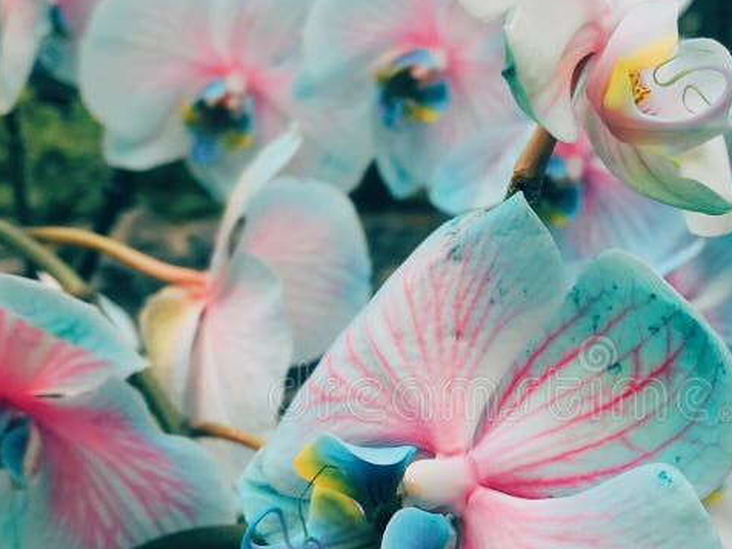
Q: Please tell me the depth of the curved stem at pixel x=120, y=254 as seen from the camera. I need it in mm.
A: 327 millimetres
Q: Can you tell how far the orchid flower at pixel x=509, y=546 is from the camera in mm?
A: 222 millimetres
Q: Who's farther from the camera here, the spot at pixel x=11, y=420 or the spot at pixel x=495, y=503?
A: The spot at pixel x=11, y=420
